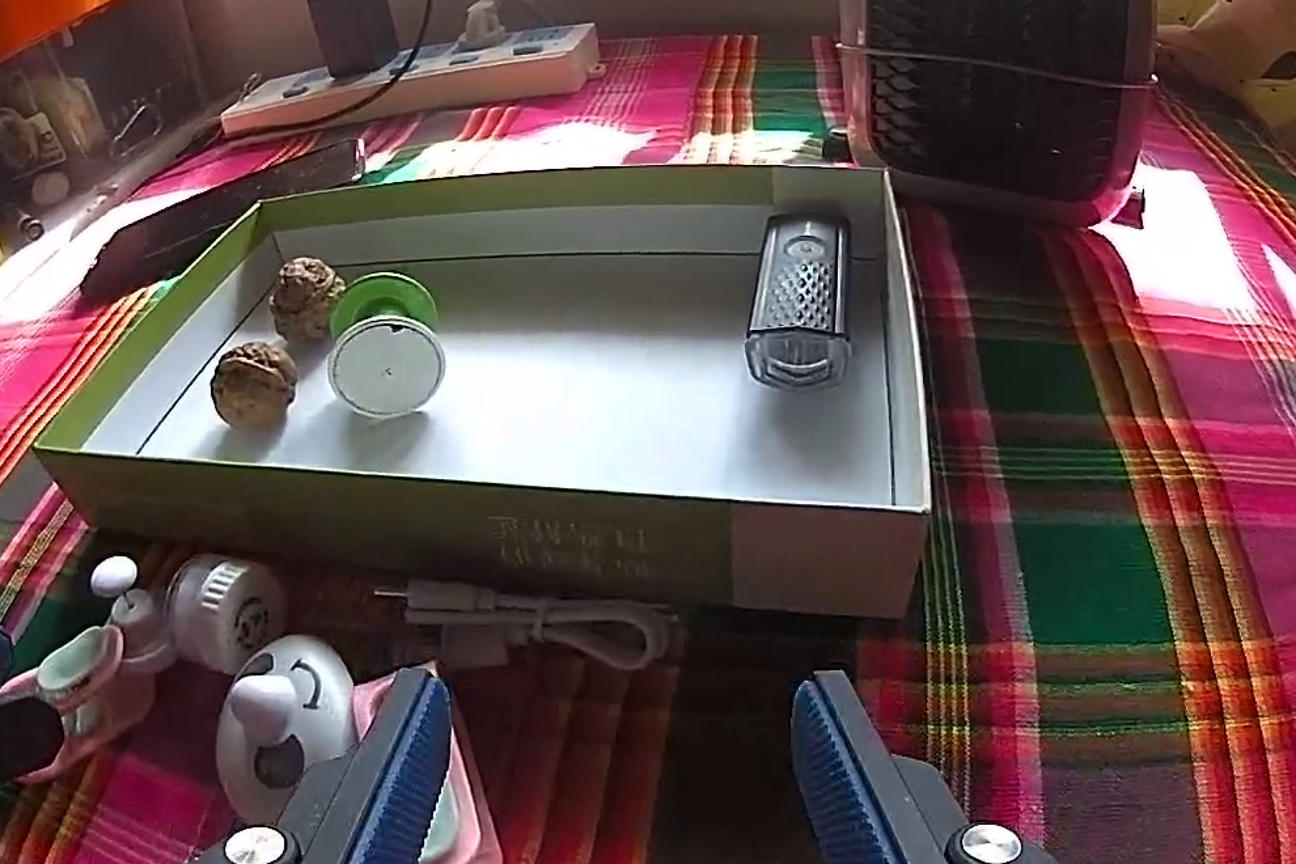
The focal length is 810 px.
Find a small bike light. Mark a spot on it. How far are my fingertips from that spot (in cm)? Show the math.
Where the fingertips would meet: pixel (619, 709), depth ≈ 12.9 cm
Small bike light: pixel (797, 317), depth ≈ 20.2 cm
Forward = object depth − fingertip depth = 20.2 − 12.9 = 7.3 cm
Right of the fingertips ≈ 4.7 cm
Down from the fingertips ≈ -8.0 cm
Straight-line distance = √(forward² + right² + down²) = √(7.3² + 4.7² + (-8.0)²) = 11.8 cm
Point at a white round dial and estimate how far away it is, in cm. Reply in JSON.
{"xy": [228, 612], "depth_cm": 16.2}
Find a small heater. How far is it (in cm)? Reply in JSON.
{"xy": [1000, 55], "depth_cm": 22.3}
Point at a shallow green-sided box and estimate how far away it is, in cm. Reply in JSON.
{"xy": [490, 526], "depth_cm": 16.6}
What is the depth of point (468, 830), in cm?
12.5
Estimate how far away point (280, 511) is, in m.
0.181
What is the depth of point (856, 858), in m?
0.083
